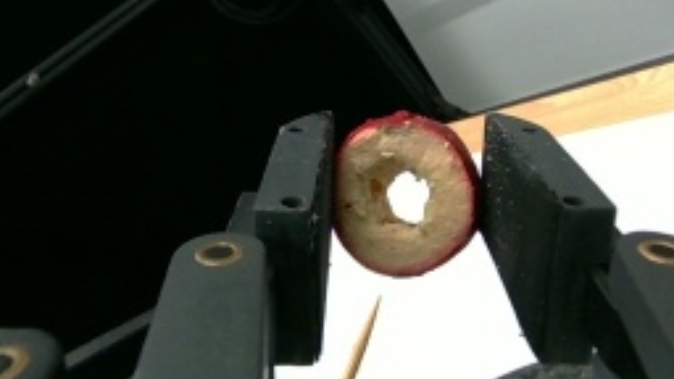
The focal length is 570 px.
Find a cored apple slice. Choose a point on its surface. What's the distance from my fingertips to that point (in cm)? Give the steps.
Where the fingertips would meet: pixel (409, 172), depth ~ 11.2 cm
Cored apple slice: pixel (401, 143), depth ~ 11.2 cm
Ahead = object depth - fingertip depth = 11.2 - 11.2 = 0.0 cm
Right of the fingertips ~ -0.2 cm
Down from the fingertips ~ -0.6 cm
Total distance = sqrt(ahead**2 + right**2 + down**2) = sqrt(0.0**2 + (-0.2)**2 + (-0.6)**2) = 0.6 cm
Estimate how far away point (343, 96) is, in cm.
172.4
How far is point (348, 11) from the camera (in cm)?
159.6
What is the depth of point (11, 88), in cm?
113.2
